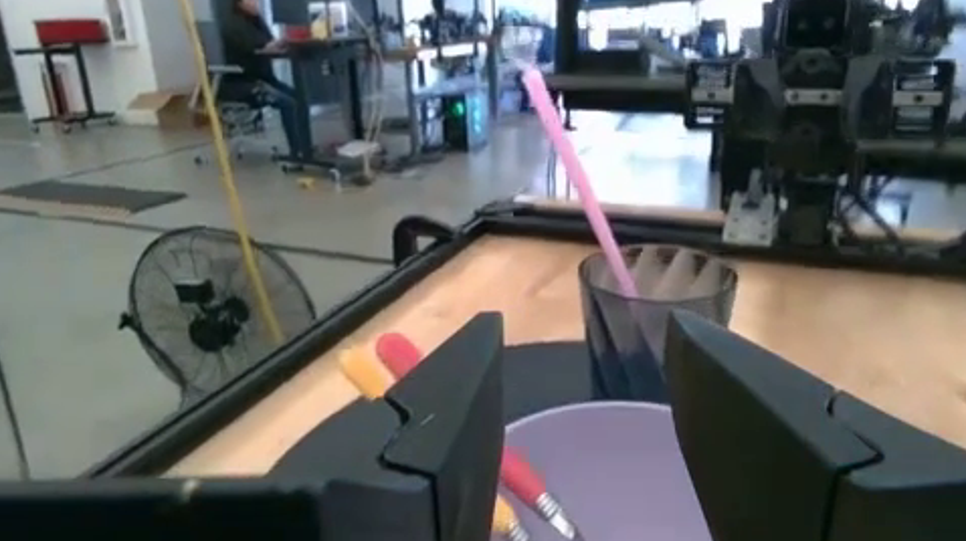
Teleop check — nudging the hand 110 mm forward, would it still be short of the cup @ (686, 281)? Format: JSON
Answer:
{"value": true}
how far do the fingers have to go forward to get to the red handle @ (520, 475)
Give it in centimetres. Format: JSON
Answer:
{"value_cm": 11.7}
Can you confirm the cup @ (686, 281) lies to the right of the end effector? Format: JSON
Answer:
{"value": true}
